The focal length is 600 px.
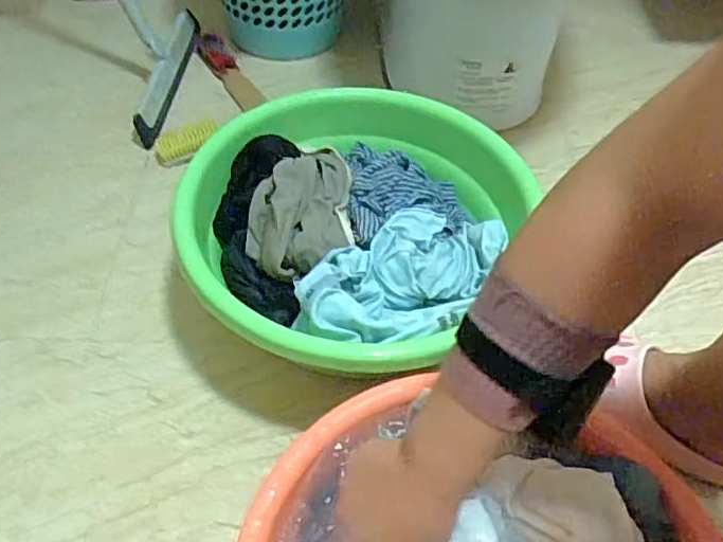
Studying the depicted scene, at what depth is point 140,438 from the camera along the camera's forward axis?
0.565 meters

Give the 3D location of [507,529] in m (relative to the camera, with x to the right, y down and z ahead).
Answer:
(0.106, 0.188, 0.445)

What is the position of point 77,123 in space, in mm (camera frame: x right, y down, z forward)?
(-406, -211, 842)

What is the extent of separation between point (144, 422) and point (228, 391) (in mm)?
85

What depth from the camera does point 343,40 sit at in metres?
0.948

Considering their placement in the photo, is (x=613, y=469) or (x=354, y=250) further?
(x=354, y=250)

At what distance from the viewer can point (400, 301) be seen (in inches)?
23.19

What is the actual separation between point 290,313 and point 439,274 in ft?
0.489

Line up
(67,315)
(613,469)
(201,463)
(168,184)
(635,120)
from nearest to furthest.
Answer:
(635,120)
(613,469)
(201,463)
(67,315)
(168,184)

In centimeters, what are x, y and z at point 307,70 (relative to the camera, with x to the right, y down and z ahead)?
(-8.8, -32.4, 97.2)

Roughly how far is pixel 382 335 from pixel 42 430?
0.336 m

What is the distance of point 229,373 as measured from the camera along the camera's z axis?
2.038ft

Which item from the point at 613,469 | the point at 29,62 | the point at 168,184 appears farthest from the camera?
the point at 29,62

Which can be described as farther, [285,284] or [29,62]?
[29,62]

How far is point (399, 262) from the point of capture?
58.3 centimetres

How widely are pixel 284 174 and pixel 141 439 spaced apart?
0.296m

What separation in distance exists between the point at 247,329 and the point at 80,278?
0.929 ft

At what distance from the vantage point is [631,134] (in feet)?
1.062

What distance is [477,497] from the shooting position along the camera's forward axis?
0.453m

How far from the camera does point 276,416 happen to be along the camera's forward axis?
1.954 feet

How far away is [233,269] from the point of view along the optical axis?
0.608 meters

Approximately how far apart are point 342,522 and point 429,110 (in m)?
0.454
